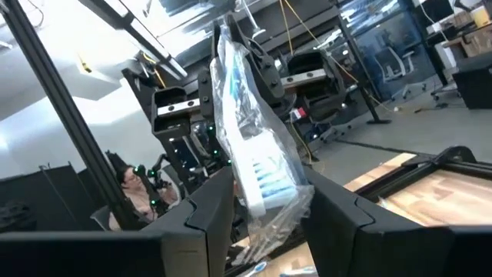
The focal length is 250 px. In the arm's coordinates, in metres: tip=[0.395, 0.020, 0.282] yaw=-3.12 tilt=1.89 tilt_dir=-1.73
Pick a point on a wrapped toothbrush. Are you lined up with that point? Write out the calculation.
Wrapped toothbrush: pixel (250, 157)
Going straight down, the gripper lands at: (268, 179)
Offset right in the picture ≈ -0.002 m
Offset up in the picture ≈ -0.014 m (measured parallel to the ground, though from here the point appears above the landing spot)
Picture right, in the arm's axes = (cos(yaw), sin(yaw)) = (cos(-3.12), sin(-3.12)) = (-1.000, -0.022)
Picture up, in the arm's axes = (-sin(yaw), cos(yaw)) = (0.022, -1.000)
Move = offset right × picture right + offset up × picture up = -0.002 × (-1.000, -0.022) + (-0.014) × (0.022, -1.000) = (0.002, 0.014) m
Goal = tip + move = (0.395, 0.020) + (0.002, 0.014) = (0.397, 0.034) m
Distance to move = √(0.002² + 0.014²) = 0.014 m
Lined up (within 0.02 m)? 0.014 < 0.02, so yes
